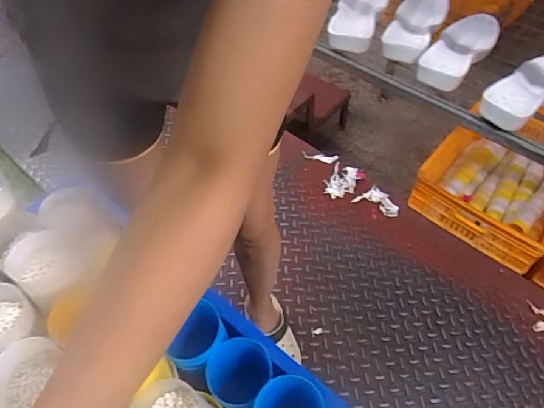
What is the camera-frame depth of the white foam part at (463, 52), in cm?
108.9
